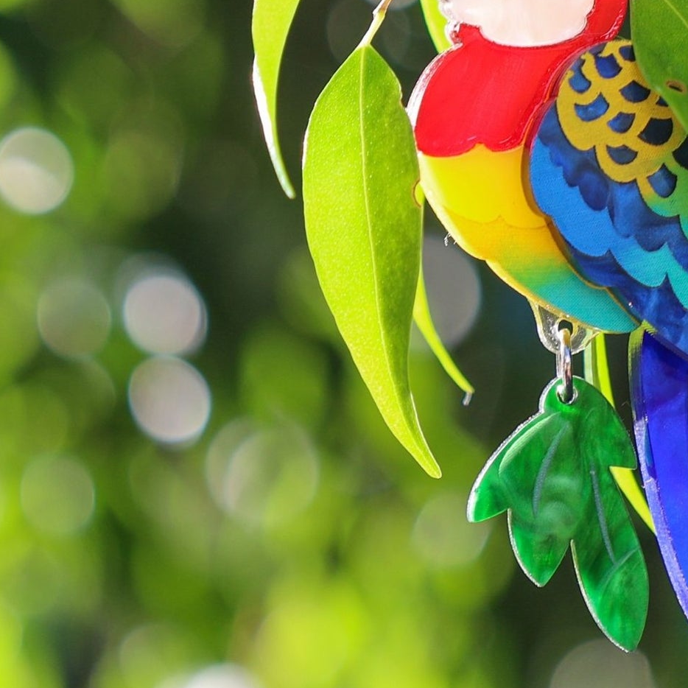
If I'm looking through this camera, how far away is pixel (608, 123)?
7.7in
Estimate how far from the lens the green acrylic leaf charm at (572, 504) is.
7.9in
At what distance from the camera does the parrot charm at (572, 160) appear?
7.7in
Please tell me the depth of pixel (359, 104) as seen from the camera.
7.8in
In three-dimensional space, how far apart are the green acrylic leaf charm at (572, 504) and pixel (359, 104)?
1.4in
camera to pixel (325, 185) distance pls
7.7in
